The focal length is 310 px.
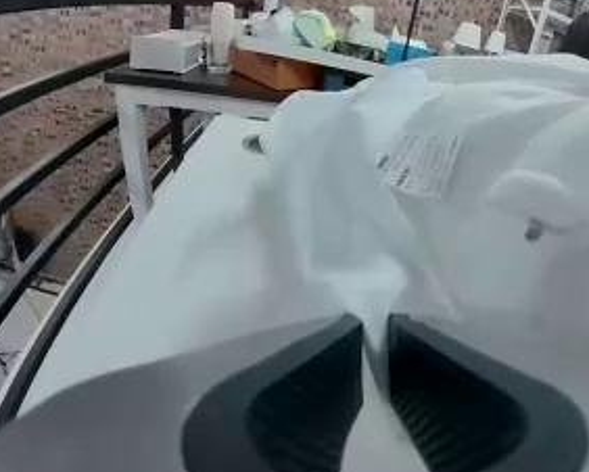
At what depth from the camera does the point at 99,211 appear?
2668 mm

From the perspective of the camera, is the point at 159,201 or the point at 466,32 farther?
the point at 466,32

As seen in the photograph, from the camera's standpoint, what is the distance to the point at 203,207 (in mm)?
302

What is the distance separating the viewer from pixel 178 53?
683mm

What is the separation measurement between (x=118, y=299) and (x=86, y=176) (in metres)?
3.63

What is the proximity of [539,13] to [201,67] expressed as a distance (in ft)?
9.20

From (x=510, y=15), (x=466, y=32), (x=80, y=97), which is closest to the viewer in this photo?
(x=466, y=32)

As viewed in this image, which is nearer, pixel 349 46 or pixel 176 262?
pixel 176 262

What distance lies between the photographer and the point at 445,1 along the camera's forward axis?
2049mm

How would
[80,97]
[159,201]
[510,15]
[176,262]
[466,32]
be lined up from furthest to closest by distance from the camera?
[80,97] → [510,15] → [466,32] → [159,201] → [176,262]

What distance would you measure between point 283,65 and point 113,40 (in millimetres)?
2827

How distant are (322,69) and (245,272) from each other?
633mm

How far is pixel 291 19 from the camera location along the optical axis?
0.63 meters

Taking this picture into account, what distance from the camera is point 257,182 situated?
0.35 m

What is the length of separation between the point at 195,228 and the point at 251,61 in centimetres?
61.2

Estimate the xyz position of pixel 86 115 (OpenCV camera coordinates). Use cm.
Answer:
(-217.4, -110.3, 292.1)

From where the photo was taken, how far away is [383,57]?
669 mm

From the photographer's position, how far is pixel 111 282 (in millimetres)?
224

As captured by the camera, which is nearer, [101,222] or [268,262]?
[268,262]

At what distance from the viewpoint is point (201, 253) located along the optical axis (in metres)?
0.26

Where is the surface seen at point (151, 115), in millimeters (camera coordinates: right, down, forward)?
(-1105, -849, 2240)

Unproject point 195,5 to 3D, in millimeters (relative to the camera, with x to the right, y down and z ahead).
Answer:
(-501, -1006, 1200)

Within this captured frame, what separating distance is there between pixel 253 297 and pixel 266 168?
7.49 inches
